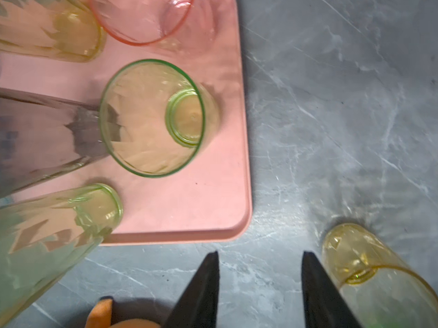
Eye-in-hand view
Input: How far is the tall amber tumbler near [2, 4] displaced sideways from the gripper fingers? No need to be exact. Tell me briefly.
Output: Maybe 7 in left.
Input: wrist cam: the tall amber tumbler near [2, 4] above or below the jaws' center line, how far
No need to be exact. Tell me briefly.
Output: That's 4 in up, gripper frame.
Input: How far ahead of the fingertips, along the approach axis, is the tall amber tumbler near [2, 4]? No need to be exact. Tell me briefly.
Output: Roughly 5 in.
Input: What's the approach distance from the fingertips to the smoke-grey tumbler near [2, 133]? No need to be exact. Tell me briefly.
Output: Approximately 3 in.
Input: Distance of the tall green tumbler near [2, 255] from the gripper fingertips? No need to be exact. Tell me briefly.
Output: roughly 7 in
